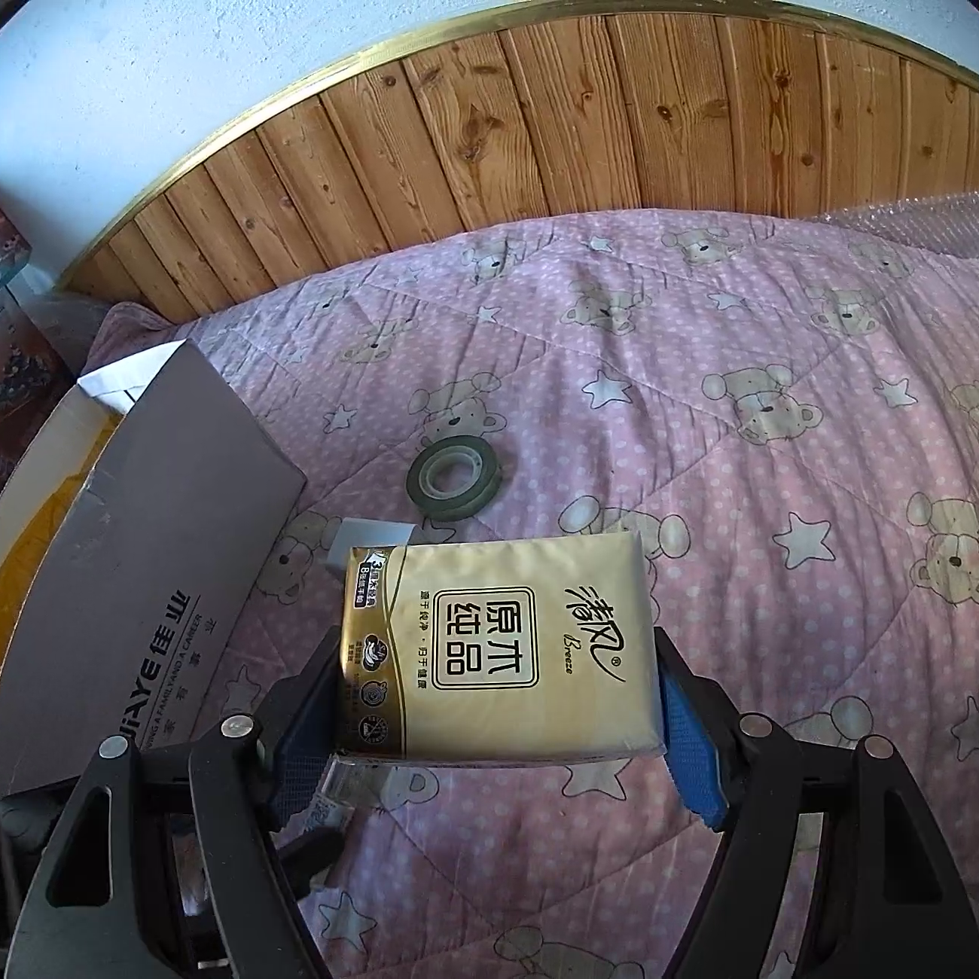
[INFO] measured distance the box at pixel 155,556 to the green tape roll at pixel 443,504: 14.5cm
[INFO] the green tape roll est. width: 4.8cm
[INFO] the box at pixel 155,556 camera depth: 17.2cm
